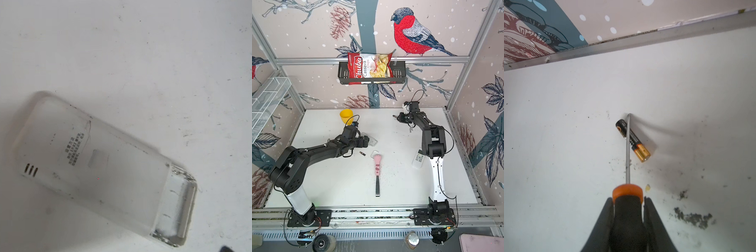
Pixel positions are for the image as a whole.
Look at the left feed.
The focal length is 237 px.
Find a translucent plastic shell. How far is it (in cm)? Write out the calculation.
Position in the image: (102, 168)
Edge pixels: (87, 208), (126, 133)
Apparent span = √((126 - 87)² + (208 - 133)²) = 85 px
True span ≈ 5.5 cm
Distance from the camera = focal length · true span / apparent span = 237 · 5.5 / 85 = 15.3 cm
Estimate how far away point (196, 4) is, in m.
0.256
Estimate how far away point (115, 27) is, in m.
0.219
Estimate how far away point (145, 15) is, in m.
0.233
